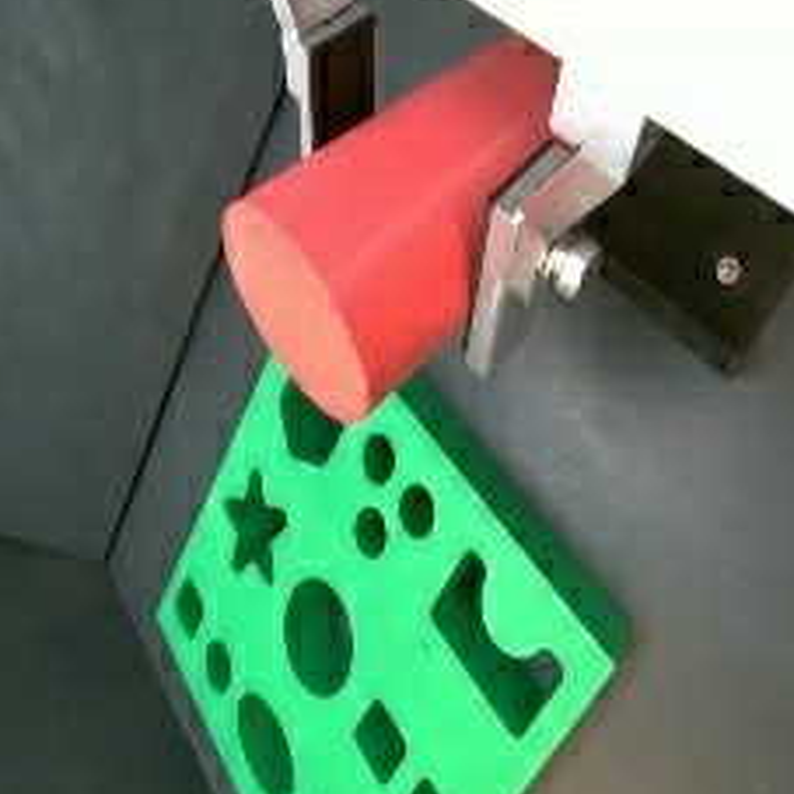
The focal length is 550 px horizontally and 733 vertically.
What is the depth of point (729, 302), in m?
0.255
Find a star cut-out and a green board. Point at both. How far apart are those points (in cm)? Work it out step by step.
Star cut-out: pixel (257, 522), depth ~ 37.7 cm
Green board: pixel (372, 613), depth ~ 30.5 cm
Offset in the image plane ~ 8.3 cm
Depth offset = 37.7 - 30.5 = 7.2 cm
Distance = sqrt(offset in the image plane**2 + depth offset**2) = sqrt(8.3**2 + 7.2**2) = 11.0 cm
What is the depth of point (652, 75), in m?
0.066
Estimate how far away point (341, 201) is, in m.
0.123
